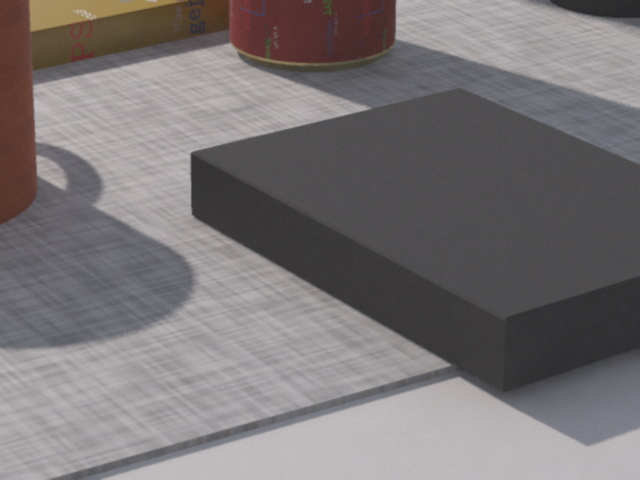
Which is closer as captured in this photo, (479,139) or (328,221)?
(328,221)

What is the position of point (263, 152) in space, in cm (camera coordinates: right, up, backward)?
(-1.8, 2.8, -77.1)

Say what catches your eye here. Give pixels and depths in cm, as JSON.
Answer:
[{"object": "box", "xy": [446, 229], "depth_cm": 71.1}]

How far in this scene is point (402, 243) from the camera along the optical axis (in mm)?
701

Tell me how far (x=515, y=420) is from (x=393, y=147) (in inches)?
5.94

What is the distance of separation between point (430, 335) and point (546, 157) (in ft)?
0.357

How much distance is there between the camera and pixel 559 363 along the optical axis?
67.0 cm

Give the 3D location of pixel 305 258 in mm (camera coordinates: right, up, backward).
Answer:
(-4, -6, -729)

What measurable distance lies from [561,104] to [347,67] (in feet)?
0.290

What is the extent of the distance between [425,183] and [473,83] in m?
0.169

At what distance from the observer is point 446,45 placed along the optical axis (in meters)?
0.951

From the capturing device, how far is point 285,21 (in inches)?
35.77

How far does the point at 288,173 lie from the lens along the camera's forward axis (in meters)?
0.754

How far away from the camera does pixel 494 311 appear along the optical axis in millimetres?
657

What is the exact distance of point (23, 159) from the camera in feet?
2.558

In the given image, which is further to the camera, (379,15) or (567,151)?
(379,15)

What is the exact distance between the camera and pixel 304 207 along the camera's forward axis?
72.7 centimetres
